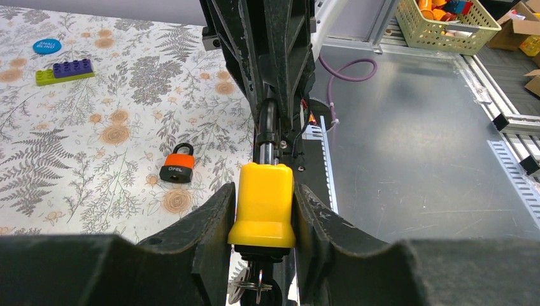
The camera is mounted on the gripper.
**Question:** I'm about to grab the orange padlock at [177, 169]. How wide is it, in cm? No need to be exact. Just the number.
**Answer:** 4

**Question:** Along its longest axis, how long is the yellow plastic-cased padlock at [261, 227], in cm? No need to be exact. Just the number.
**Answer:** 3

**Question:** Planning a pinch grasp on the yellow plastic-cased padlock at [261, 227]: how wide is it, in cm? No need to be exact. Just the number.
**Answer:** 2

**Question:** Between the orange padlock at [177, 169] and the yellow plastic-cased padlock at [261, 227], which is nearer the lens?
**Answer:** yellow plastic-cased padlock

